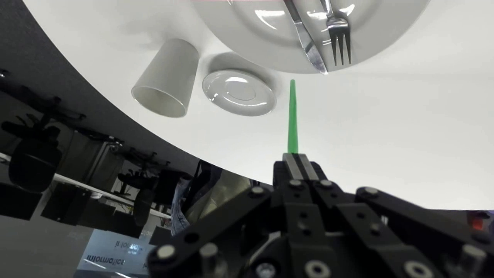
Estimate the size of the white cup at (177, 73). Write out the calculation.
Real size: about 12.7 cm
Opposite edges: (152, 111), (195, 48)
Size in the image = sqrt((195 - 152)^2 + (111 - 48)^2) = 76 px
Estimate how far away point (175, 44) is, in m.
0.424
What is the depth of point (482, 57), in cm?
32.1
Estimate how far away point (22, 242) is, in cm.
325.3
